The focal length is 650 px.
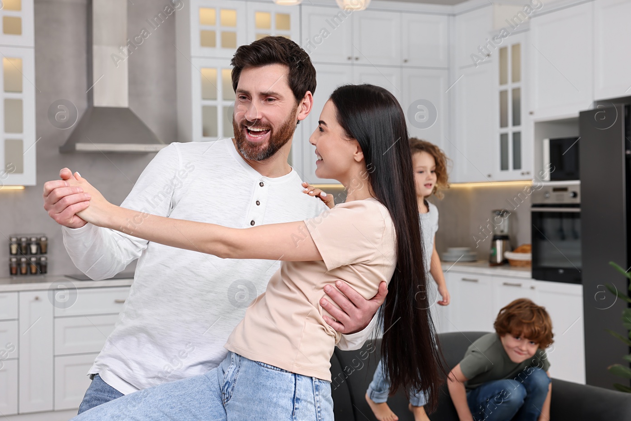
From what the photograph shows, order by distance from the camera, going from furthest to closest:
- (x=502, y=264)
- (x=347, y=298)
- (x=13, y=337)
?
1. (x=502, y=264)
2. (x=13, y=337)
3. (x=347, y=298)

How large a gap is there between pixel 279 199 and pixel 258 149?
0.46ft

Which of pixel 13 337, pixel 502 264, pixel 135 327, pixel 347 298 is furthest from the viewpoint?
pixel 502 264

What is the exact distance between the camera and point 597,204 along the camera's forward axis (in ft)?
12.0

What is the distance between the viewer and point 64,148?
452 centimetres

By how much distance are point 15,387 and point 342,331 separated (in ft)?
11.5

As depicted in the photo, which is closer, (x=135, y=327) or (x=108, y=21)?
(x=135, y=327)

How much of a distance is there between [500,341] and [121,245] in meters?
1.79

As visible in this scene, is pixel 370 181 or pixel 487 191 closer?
pixel 370 181

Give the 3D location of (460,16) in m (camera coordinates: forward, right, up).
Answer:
(5.19, 1.17, 1.55)

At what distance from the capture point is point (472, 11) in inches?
200

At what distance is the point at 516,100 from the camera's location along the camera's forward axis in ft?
15.3

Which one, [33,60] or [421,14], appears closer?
[33,60]

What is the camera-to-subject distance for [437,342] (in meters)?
1.41

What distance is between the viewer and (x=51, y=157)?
4.64 metres

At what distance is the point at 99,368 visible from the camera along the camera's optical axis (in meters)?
1.49

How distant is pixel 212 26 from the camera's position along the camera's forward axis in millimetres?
4653

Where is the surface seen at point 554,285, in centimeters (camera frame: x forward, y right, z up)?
(410, 152, -47)

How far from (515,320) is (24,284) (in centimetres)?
298

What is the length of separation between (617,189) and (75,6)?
3.82 metres

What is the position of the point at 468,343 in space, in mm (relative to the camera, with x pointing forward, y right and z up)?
(2953, 694, -606)

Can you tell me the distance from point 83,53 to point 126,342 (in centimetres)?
376

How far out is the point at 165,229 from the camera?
3.55 ft
